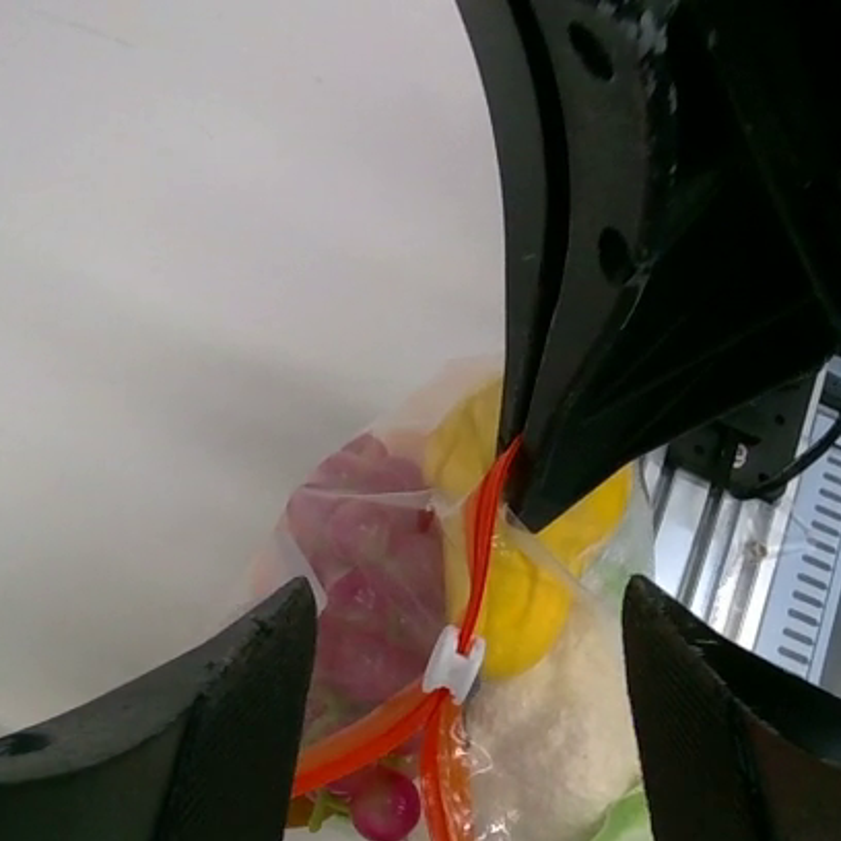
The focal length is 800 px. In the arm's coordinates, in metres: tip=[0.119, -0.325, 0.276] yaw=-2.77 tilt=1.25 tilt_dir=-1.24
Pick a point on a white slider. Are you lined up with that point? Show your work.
White slider: pixel (454, 664)
Where the gripper would land if lowered straight down: (445, 620)
Offset right in the picture ≈ 0.002 m
Offset up in the picture ≈ -0.009 m
Picture right, in the arm's axes = (cos(yaw), sin(yaw)) = (cos(-2.77), sin(-2.77)) = (-0.932, -0.363)
Picture up, in the arm's axes = (-sin(yaw), cos(yaw)) = (0.363, -0.932)
Move = offset right · picture right + offset up · picture up = 0.002 · (-0.932, -0.363) + (-0.009) · (0.363, -0.932) = (-0.005, 0.008) m
Target = tip + move = (0.119, -0.325) + (-0.005, 0.008) = (0.114, -0.317) m
Distance to move = √((-0.005)² + 0.008²) = 0.009 m
Lined up (within 0.02 m)? 0.009 < 0.02, so yes
